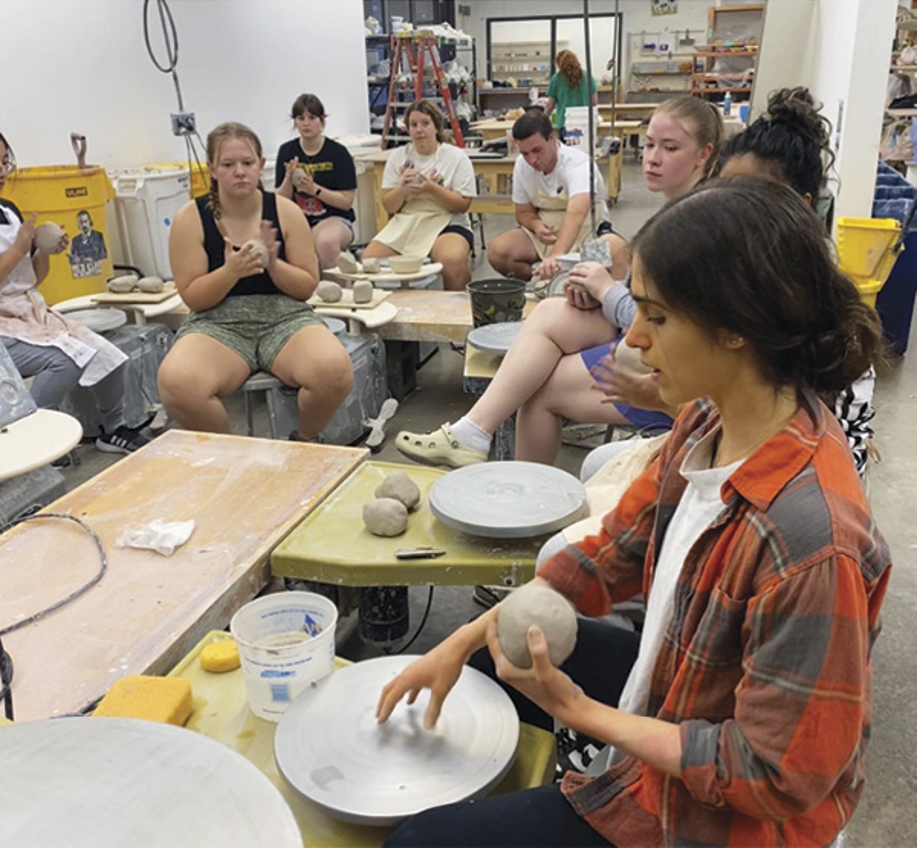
distance camera to the white plastic bucket @ x=283, y=647:
6.1 feet
the sandal @ x=437, y=448 est. width:
0.3 feet
object width the white plastic bucket @ x=283, y=647:
0.6 feet
line length the sandal @ x=437, y=448 to the yellow sponge @ x=149, y=699:
4.4 feet
the sandal @ x=437, y=448 camera depth:
10.1 feet
